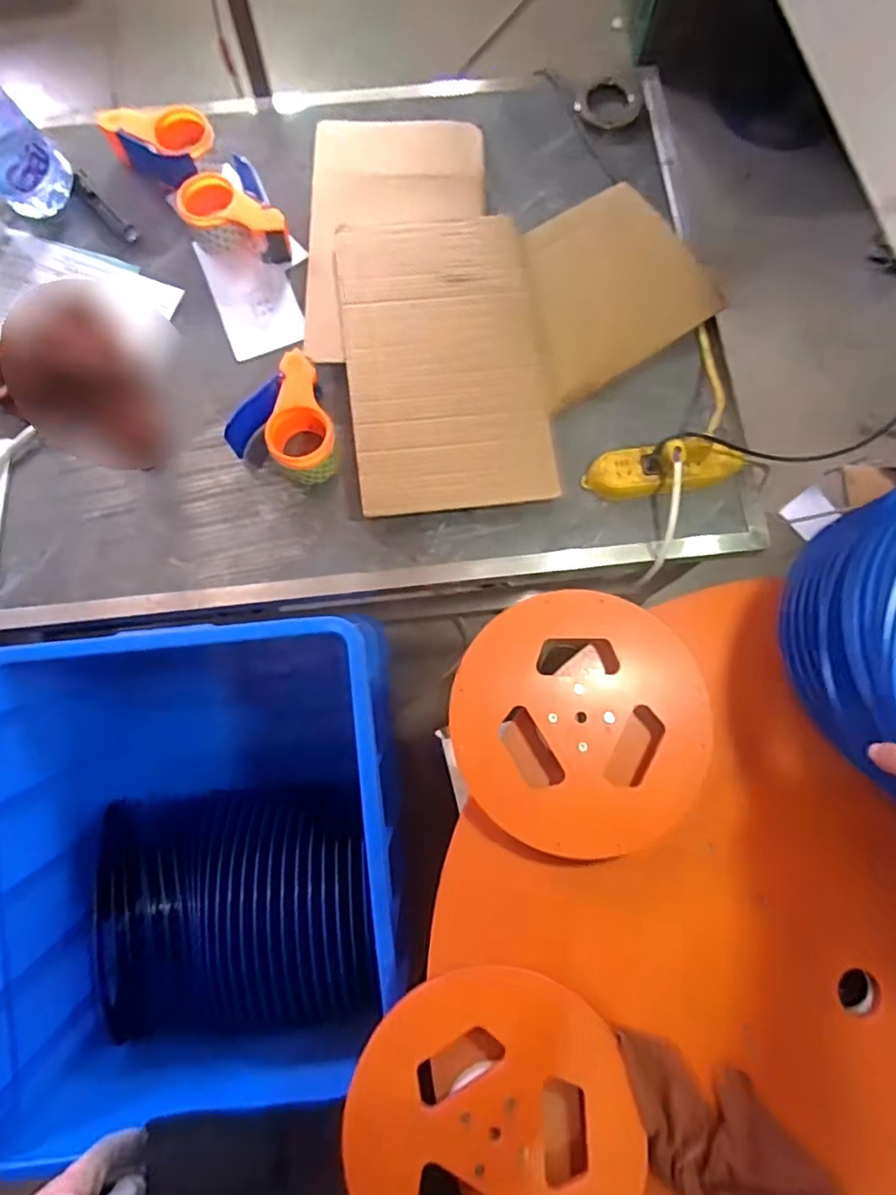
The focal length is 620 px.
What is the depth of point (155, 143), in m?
0.85
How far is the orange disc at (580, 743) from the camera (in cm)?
66.7
